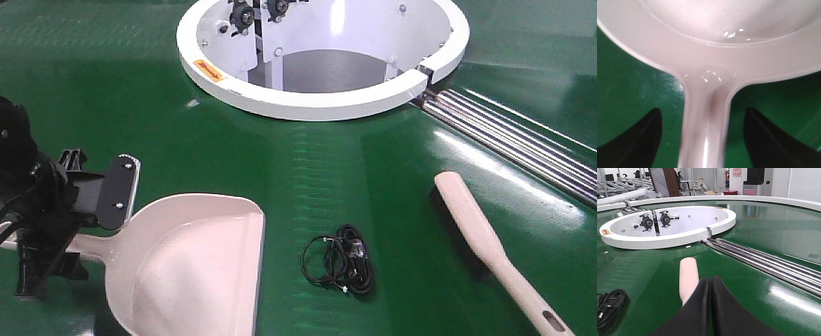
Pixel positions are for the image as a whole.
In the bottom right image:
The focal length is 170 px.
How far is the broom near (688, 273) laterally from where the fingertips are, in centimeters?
3.9 cm left
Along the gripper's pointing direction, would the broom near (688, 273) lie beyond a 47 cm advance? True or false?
False
